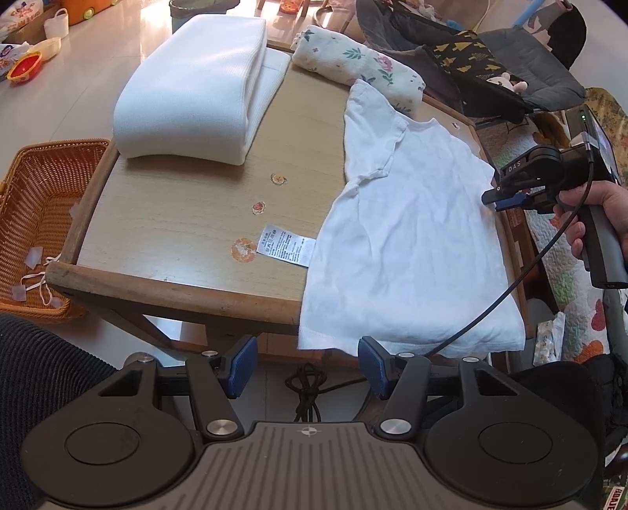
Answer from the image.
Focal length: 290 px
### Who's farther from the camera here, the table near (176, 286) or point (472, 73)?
point (472, 73)

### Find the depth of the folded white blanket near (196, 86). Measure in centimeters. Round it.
17 centimeters

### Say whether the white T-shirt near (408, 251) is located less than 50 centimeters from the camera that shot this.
yes

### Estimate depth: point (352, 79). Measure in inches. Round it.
12 inches

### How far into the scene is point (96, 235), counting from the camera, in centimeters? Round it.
18 centimeters

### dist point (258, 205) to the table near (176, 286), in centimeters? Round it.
9 centimeters

